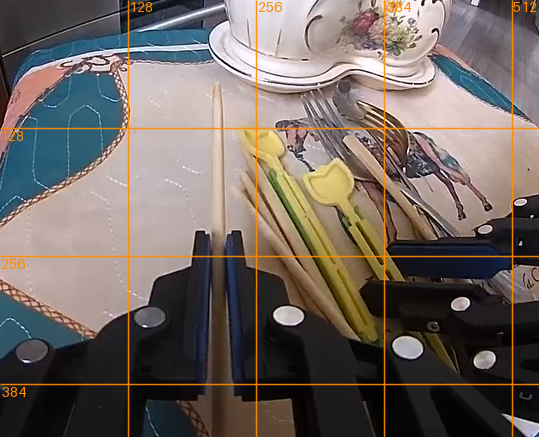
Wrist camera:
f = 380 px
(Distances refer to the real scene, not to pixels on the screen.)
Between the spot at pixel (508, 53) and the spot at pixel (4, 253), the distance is 2.8 m.
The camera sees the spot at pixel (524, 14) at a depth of 3.2 m.
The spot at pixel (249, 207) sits 0.2 m from the camera.
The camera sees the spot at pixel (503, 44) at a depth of 2.2 m.
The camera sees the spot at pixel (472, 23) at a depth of 2.3 m.
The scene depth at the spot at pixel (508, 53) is 2.0 m.
